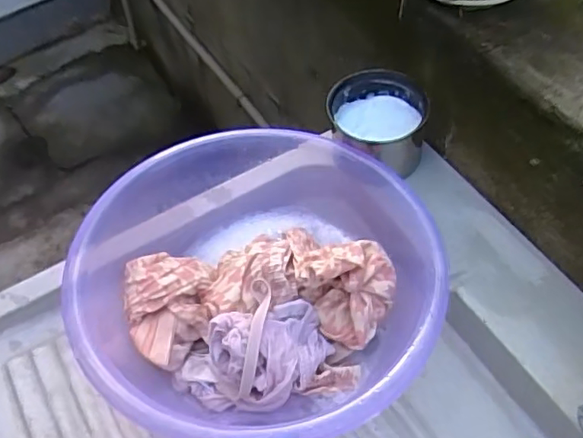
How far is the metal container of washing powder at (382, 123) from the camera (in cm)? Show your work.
Opposite edges: (397, 72), (397, 175)
True size ≈ 11.1 cm
Size in pixels = 175 − 72 = 103 px
Focal length ≈ 580 px
Depth = focal length × true size / size in pixels = 580 × 11.1 / 103 = 62.5 cm
